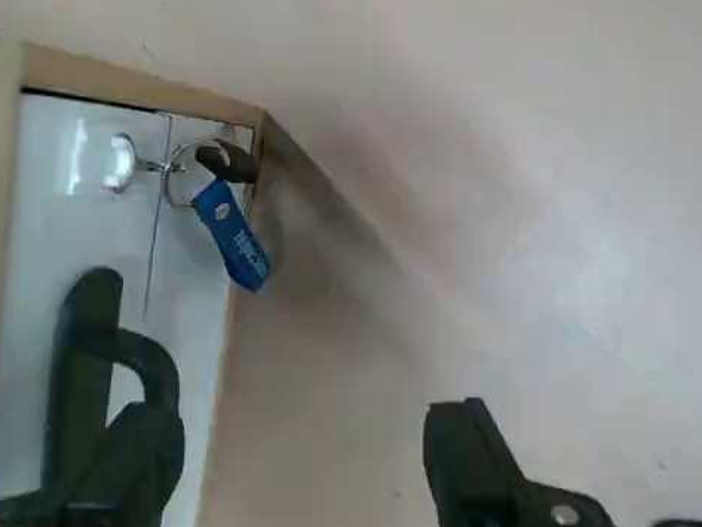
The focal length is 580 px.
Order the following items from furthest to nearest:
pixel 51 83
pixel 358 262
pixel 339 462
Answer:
pixel 339 462
pixel 358 262
pixel 51 83

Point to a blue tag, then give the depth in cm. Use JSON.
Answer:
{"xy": [230, 235], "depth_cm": 24.8}

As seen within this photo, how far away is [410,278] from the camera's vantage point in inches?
12.92

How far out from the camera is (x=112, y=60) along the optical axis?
0.335 metres

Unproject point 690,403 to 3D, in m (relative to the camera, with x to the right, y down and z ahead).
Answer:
(0.183, 0.075, 0.314)

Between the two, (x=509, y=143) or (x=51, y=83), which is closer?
(x=51, y=83)

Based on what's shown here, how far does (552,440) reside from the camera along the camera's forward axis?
330mm

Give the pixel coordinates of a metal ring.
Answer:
(181, 175)

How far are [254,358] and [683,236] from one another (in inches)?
9.79

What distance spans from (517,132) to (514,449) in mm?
178

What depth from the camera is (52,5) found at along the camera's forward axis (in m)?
0.335

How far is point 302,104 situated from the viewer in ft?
1.054

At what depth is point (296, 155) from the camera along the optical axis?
1.072 feet

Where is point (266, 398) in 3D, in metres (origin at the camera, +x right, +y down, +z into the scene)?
(-0.052, 0.082, 0.355)

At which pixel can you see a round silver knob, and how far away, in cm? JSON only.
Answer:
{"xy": [122, 162], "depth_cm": 17.9}

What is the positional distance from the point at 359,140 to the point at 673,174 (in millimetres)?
165

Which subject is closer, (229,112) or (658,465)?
(229,112)

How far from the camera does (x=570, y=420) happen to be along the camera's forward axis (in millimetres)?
327

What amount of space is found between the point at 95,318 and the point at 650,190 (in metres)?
0.271

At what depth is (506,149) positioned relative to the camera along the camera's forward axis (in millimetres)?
308
